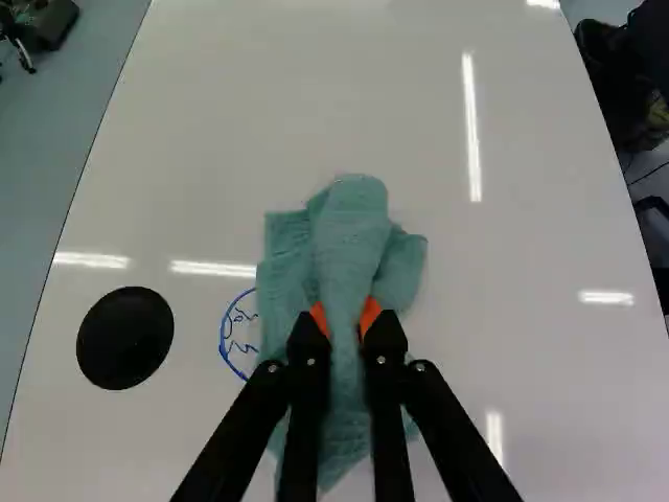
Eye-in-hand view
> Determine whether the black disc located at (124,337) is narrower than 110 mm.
Yes.
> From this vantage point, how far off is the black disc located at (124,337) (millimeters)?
About 217 mm.
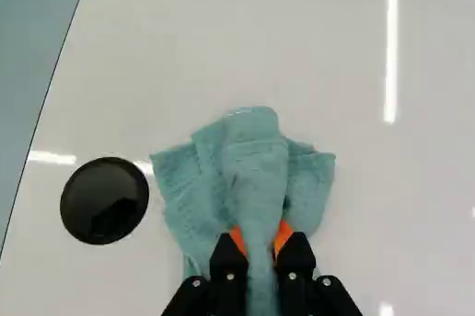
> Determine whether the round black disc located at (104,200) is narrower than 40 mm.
No.
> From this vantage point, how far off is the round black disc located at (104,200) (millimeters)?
About 221 mm.
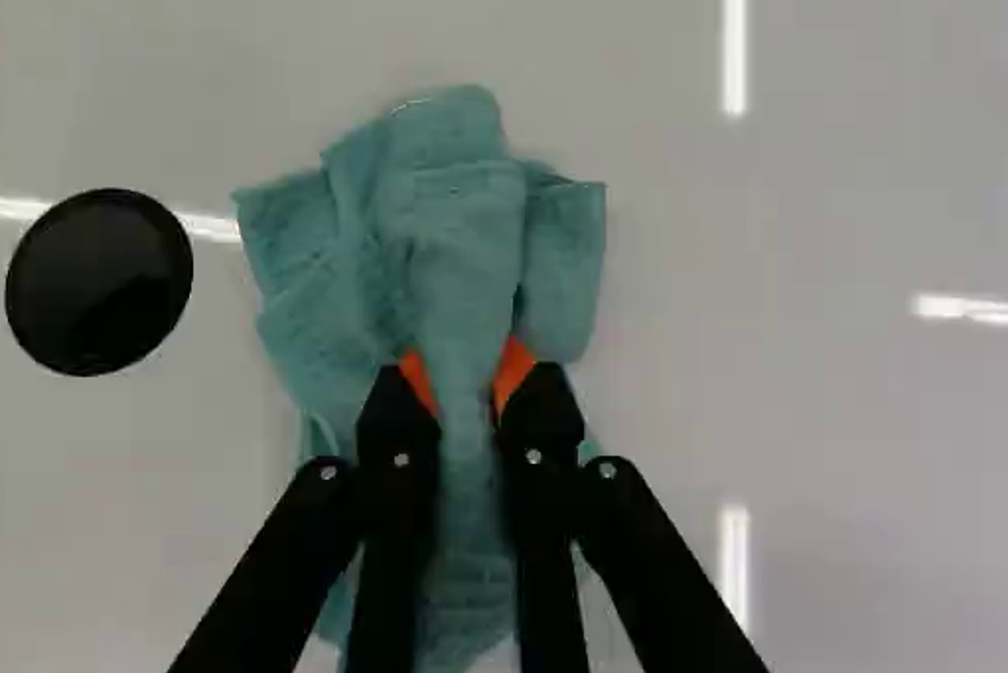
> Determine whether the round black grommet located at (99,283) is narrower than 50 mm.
No.
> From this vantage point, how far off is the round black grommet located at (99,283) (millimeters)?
About 223 mm.
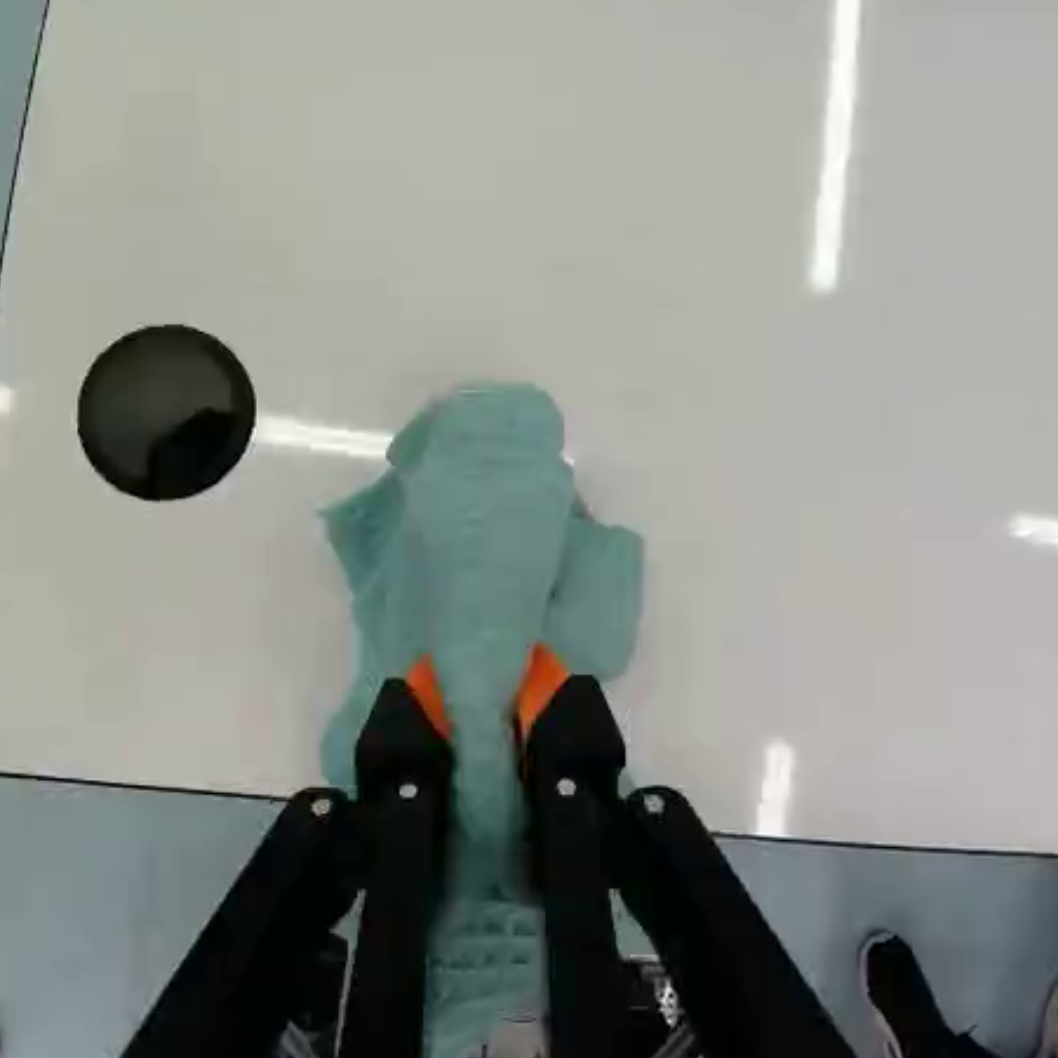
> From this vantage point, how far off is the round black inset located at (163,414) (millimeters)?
About 280 mm.
